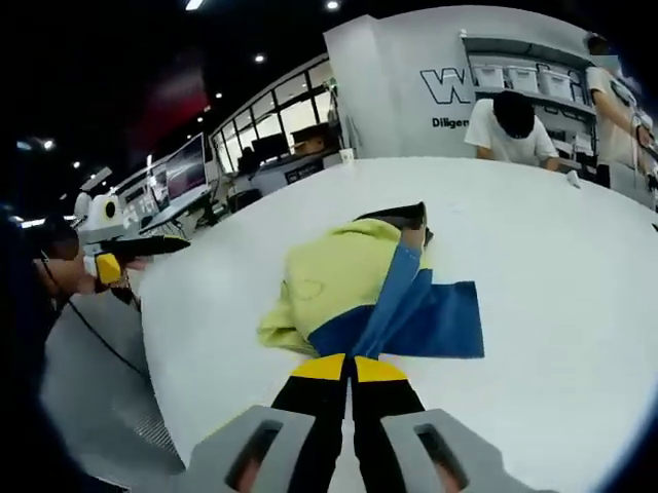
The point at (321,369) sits 9.0 centimeters from the camera.
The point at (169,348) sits 22.2 centimeters from the camera.
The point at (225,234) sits 57.8 centimeters from the camera.
